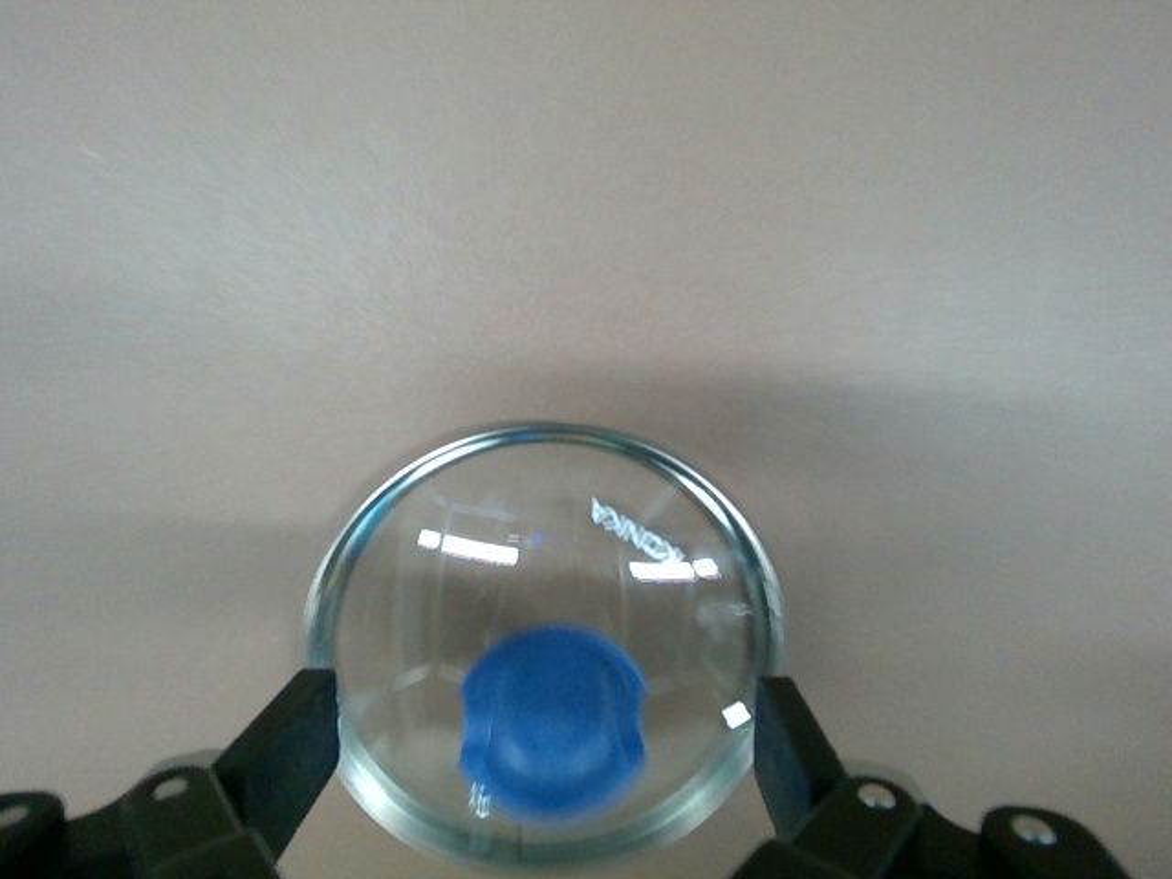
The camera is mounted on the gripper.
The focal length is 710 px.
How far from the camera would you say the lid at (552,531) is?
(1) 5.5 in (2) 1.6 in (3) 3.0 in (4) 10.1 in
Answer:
4
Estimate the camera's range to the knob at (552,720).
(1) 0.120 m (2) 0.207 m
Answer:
2
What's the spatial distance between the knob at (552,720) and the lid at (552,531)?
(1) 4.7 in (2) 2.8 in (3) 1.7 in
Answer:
2
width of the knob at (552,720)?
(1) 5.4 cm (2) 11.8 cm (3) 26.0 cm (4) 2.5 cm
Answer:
1
